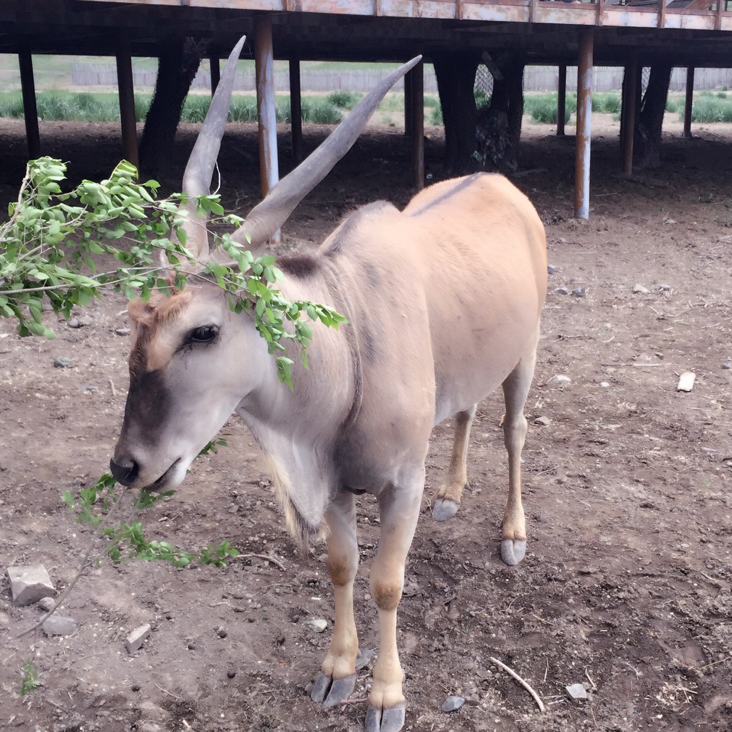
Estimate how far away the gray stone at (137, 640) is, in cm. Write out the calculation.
Endpoints: (150, 625), (126, 649)
True size ≈ 11.5 cm
Size in pixels = √((150 − 126)² + (649 − 625)²) = 34 px
Focal length ≈ 850 px
Depth = focal length × true size / size in pixels = 850 × 11.5 / 34 = 287.5 cm
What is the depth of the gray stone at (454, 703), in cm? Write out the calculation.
Endpoints: (440, 707), (465, 700)
True size ≈ 8.2 cm
Size in pixels = √((465 − 440)² + (707 − 700)²) = 26 px
Depth = focal length × true size / size in pixels = 850 × 8.2 / 26 = 268.1 cm
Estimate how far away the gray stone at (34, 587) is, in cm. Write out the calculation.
Endpoints: (12, 596), (54, 588)
True size ≈ 15.3 cm
Size in pixels = √((54 − 12)² + (596 − 588)²) = 43 px
Depth = focal length × true size / size in pixels = 850 × 15.3 / 43 = 302.4 cm
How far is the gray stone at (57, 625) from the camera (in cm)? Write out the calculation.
Endpoints: (42, 626), (76, 624)
True size ≈ 11.6 cm
Size in pixels = √((76 − 42)² + (626 − 624)²) = 34 px
Depth = focal length × true size / size in pixels = 850 × 11.6 / 34 = 290.0 cm
